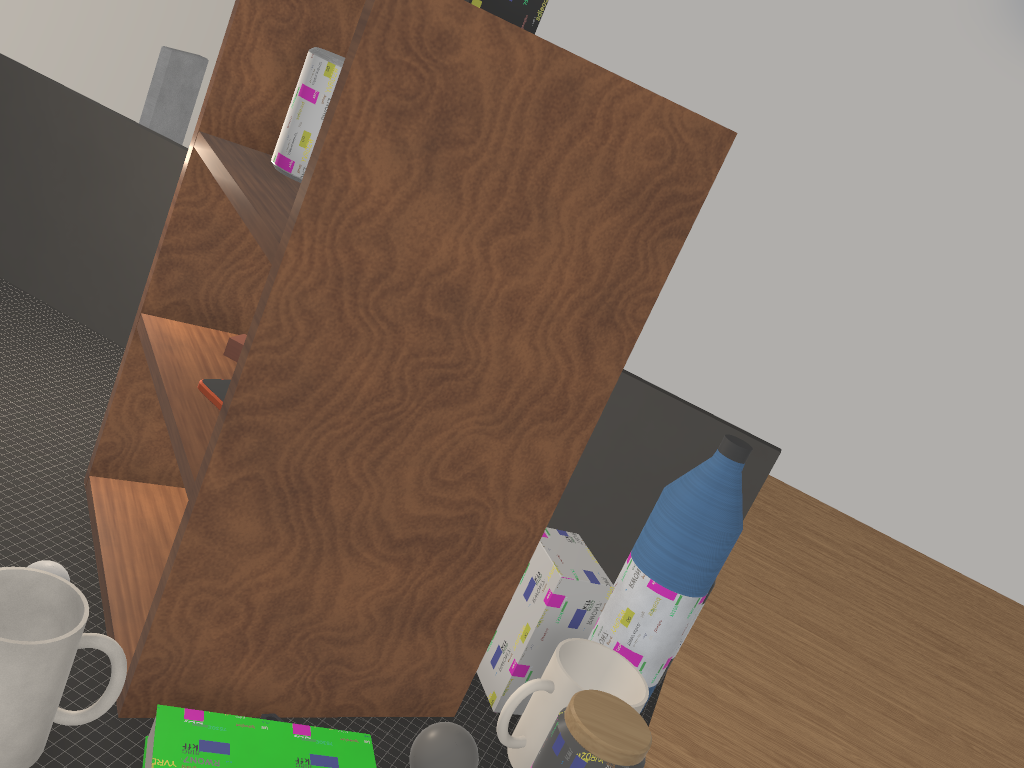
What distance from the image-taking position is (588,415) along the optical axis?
0.791m

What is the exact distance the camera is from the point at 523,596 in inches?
36.32

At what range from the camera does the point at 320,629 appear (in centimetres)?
77.1

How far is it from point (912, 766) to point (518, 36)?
9.707ft

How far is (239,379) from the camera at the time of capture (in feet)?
2.104

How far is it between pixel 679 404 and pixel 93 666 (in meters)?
0.800

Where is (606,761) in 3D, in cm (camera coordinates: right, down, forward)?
(7.1, 28.4, 72.2)

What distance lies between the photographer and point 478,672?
96.3 centimetres

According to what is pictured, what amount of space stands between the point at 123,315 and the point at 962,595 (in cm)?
439.0

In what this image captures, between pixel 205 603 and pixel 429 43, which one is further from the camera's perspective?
pixel 205 603

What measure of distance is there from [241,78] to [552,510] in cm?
47.7

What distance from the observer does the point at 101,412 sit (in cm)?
113.5

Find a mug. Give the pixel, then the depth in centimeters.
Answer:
[44,662], 61.0 centimeters

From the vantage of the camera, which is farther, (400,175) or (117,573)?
(117,573)

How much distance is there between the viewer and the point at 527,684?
2.697ft

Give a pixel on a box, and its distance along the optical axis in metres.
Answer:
[544, 615], 0.887 metres

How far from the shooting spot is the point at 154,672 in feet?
2.360

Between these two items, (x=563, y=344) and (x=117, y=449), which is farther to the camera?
(x=117, y=449)

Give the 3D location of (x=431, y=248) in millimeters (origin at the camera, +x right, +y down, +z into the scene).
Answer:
(-55, -93, 659)
